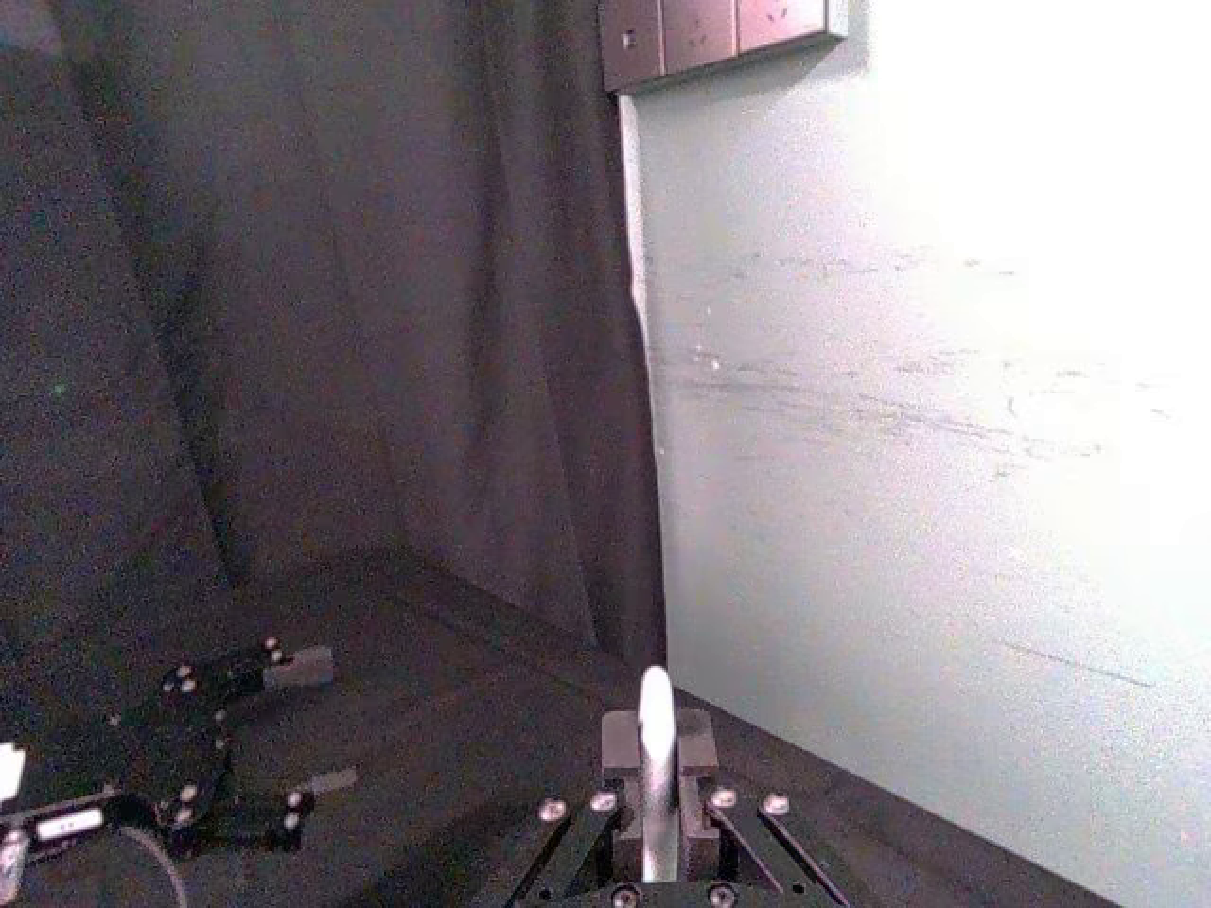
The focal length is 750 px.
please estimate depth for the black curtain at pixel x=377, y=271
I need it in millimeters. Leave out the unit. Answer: 787
